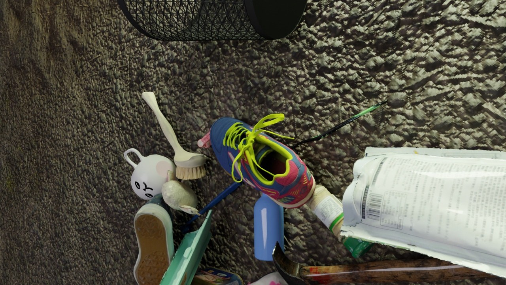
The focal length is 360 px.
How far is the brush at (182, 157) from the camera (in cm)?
74.7
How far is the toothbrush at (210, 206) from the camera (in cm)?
68.9
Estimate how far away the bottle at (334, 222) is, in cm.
50.9
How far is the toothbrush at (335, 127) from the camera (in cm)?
53.7
